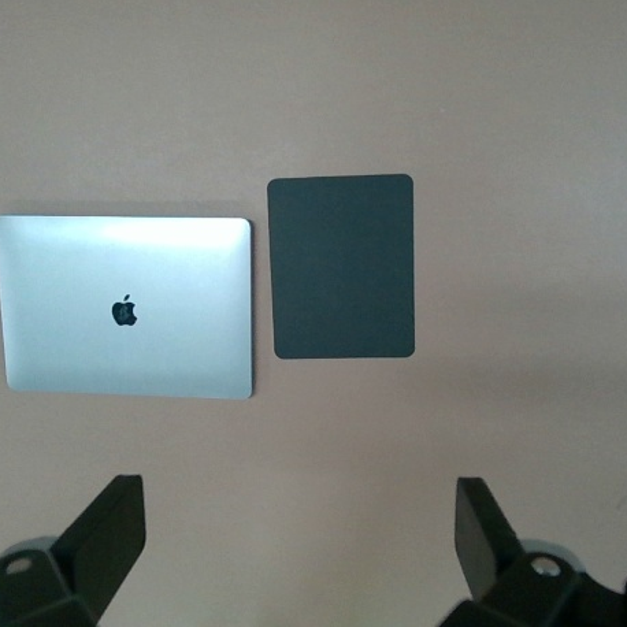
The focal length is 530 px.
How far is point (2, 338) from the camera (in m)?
0.645
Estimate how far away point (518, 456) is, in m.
0.631
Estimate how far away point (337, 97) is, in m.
0.584
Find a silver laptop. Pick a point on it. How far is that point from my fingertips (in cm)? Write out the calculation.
Where the fingertips would meet: at (299, 504), depth ≈ 16.4 cm
Silver laptop: at (119, 304), depth ≈ 62.3 cm
Ahead = object depth − fingertip depth = 62.3 − 16.4 = 45.9 cm
Right of the fingertips ≈ -24.0 cm
Down from the fingertips ≈ -6.2 cm
Distance = √(ahead² + right² + down²) = √(45.9² + (-24.0)² + (-6.2)²) = 52.2 cm
